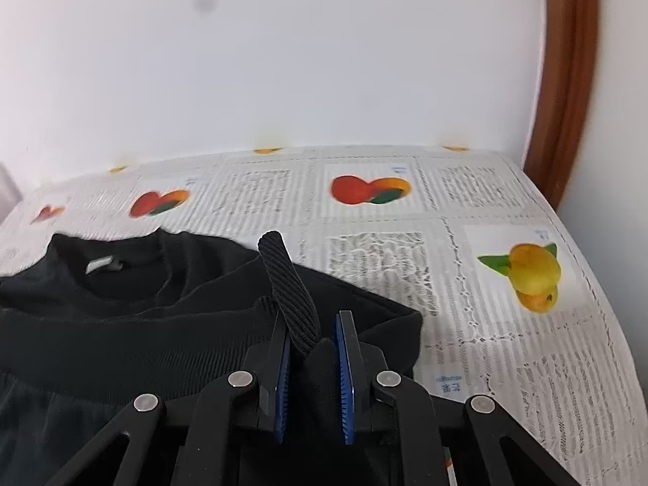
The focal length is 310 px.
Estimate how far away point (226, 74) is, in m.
0.328
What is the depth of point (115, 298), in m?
0.213
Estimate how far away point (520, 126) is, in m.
0.333
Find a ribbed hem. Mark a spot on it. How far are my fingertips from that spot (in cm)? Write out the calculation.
Where the fingertips would meet: at (315, 324), depth ≈ 12.9 cm
Ribbed hem: at (288, 285), depth ≈ 11.8 cm
Ahead = object depth − fingertip depth = 11.8 − 12.9 = -1.1 cm
Right of the fingertips ≈ -1.0 cm
Down from the fingertips ≈ -1.9 cm
Total distance = √(ahead² + right² + down²) = √((-1.1)² + (-1.0)² + (-1.9)²) = 2.4 cm
